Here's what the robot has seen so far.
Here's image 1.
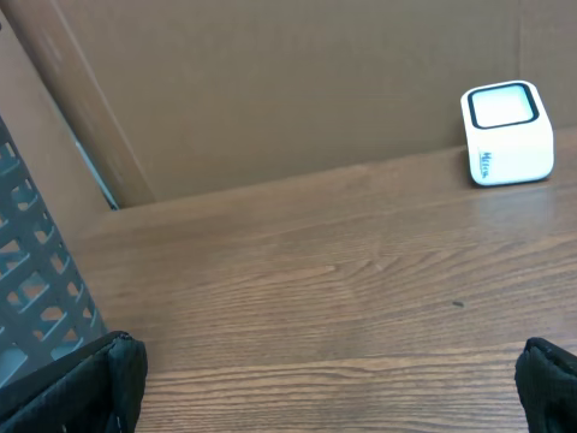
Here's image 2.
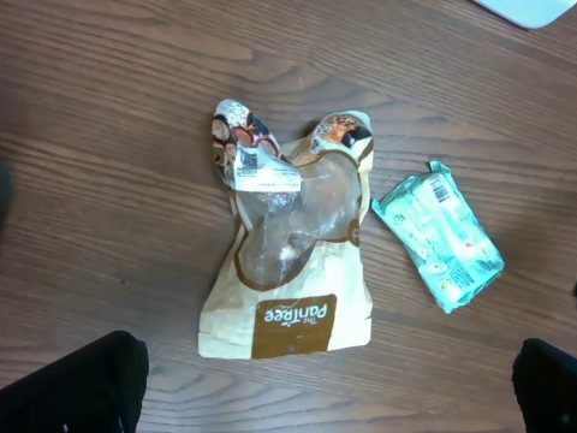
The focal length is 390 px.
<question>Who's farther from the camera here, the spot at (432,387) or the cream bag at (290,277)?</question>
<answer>the spot at (432,387)</answer>
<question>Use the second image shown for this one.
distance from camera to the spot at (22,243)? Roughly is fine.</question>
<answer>about 34 cm</answer>
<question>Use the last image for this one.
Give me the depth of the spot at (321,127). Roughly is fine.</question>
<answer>about 33 cm</answer>
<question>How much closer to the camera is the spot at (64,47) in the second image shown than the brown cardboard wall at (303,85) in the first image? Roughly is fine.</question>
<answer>27 cm</answer>
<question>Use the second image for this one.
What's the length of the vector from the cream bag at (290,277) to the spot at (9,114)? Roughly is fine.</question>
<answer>about 26 cm</answer>
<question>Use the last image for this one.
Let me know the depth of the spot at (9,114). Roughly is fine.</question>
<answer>about 33 cm</answer>
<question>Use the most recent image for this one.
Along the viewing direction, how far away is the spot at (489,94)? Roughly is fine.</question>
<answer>about 36 cm</answer>
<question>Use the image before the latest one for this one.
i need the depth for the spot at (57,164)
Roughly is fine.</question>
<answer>about 73 cm</answer>
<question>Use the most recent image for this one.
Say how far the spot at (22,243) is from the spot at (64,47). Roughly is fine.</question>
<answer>about 16 cm</answer>
